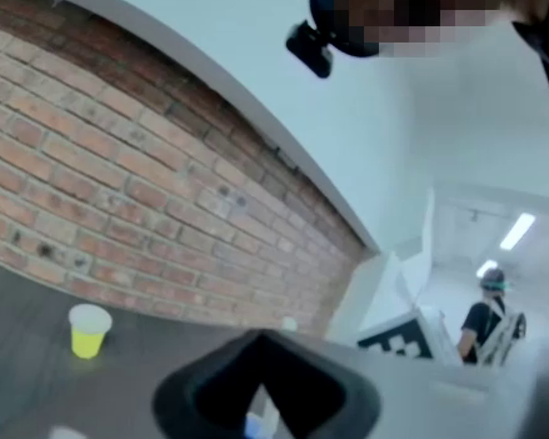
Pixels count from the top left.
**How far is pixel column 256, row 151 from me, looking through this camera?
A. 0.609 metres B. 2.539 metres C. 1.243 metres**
A. 0.609 metres

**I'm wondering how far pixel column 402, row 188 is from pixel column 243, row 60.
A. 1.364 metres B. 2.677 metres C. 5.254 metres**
A. 1.364 metres

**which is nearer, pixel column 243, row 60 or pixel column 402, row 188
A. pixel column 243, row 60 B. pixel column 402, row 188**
A. pixel column 243, row 60

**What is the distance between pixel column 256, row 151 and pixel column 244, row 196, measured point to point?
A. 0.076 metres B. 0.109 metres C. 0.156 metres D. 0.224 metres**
C. 0.156 metres

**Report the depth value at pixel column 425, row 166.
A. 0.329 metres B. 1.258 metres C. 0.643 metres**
B. 1.258 metres

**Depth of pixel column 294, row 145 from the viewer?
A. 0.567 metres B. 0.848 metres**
A. 0.567 metres

